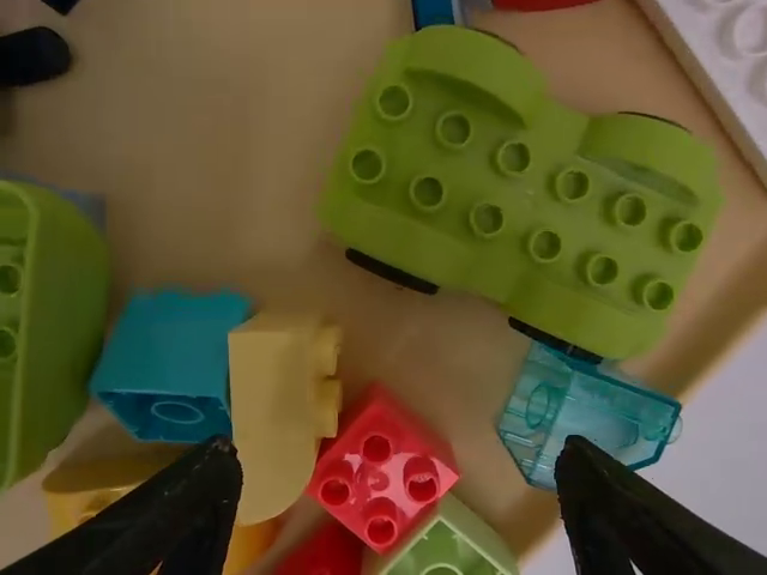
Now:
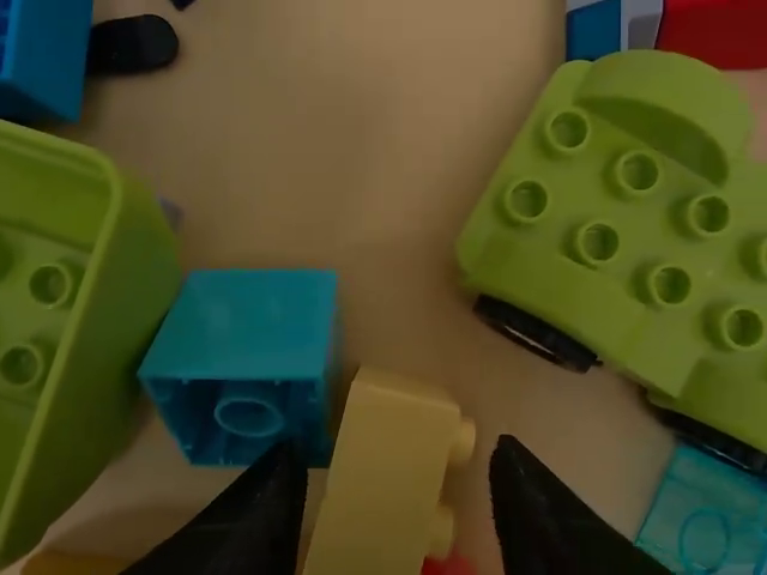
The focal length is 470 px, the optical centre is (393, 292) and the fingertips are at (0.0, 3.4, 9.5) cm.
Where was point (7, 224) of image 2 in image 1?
out of view
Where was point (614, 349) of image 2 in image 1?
[447, 277]
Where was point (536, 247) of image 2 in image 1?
[377, 203]
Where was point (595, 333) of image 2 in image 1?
[428, 268]
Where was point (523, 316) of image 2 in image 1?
[373, 261]
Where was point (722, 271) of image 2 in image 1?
[533, 199]
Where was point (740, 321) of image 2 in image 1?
[548, 239]
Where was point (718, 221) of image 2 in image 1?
[525, 160]
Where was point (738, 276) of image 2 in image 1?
[544, 203]
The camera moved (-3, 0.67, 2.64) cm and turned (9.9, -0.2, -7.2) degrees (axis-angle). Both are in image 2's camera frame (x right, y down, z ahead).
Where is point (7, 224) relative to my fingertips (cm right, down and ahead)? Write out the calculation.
Match in image 1: out of view, so can't triangulate
Depth by eye ≈ 9.3 cm
Right of the camera ≈ -7.8 cm
Down from the camera ≈ -1.4 cm
From the fingertips = (right, down, depth) - fingertips = (-7.8, -1.4, 9.3) - (0.0, 3.4, 9.5) = (-7.8, -4.8, -0.2) cm
Would closing now pinch that exact spot? no
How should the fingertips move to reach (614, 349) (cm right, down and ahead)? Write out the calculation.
Match in image 1: (447, 277)
Lens distortion: small
With the camera's turn undone = (447, 277) rotated by (-9.9, 0.2, 7.2) degrees = (446, 366)
Disparity in x = 446 - 614 = -168 px
Pixels from centre = 446 - 393 = 53 px
Depth = (focal length * move right - pixels from centre * move ahead) / disparity = (470 * (-3) - 53 * 2.64) / (-168) = (-1410 - 139.92) / (-168) = -1549.92 / (-168) = 9.2 cm
Right of the camera = (x - centre x) * depth / focal length = (614 - 393) * 9.2 / 470 = 4.3 cm
Down from the camera = (y - centre y) * depth / focal length = (349 - 292) * 9.2 / 470 = 1.1 cm
From the fingertips = (right, down, depth) - fingertips = (4.3, 1.1, 9.2) - (0.0, 3.4, 9.5) = (4.3, -2.3, -0.3) cm
Would closing now pinch that exact spot? no
